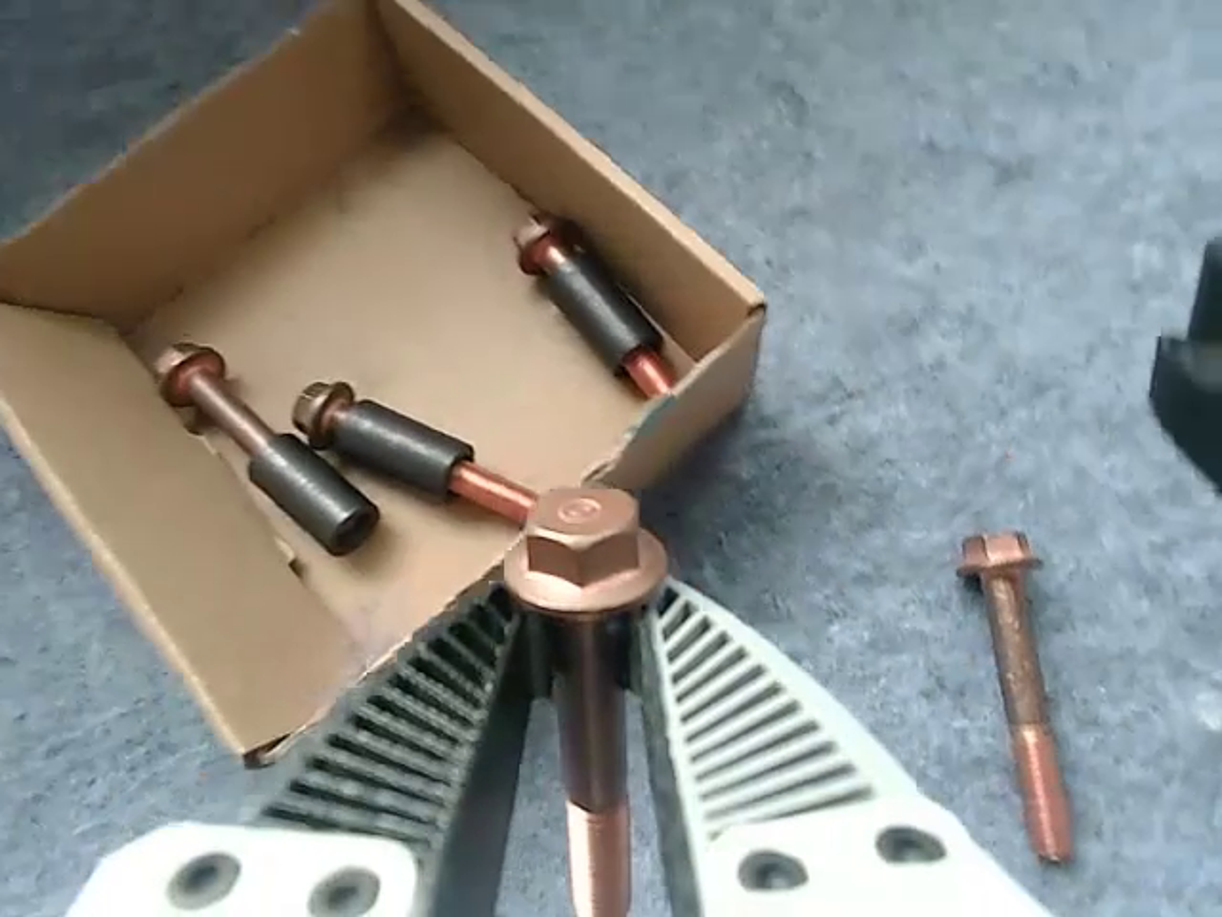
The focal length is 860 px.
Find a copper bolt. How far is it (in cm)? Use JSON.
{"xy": [995, 558], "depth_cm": 21.1}
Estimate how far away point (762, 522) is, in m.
0.234
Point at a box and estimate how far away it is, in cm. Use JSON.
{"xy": [312, 224], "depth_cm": 27.6}
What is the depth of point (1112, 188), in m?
0.255
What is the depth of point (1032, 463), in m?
0.232
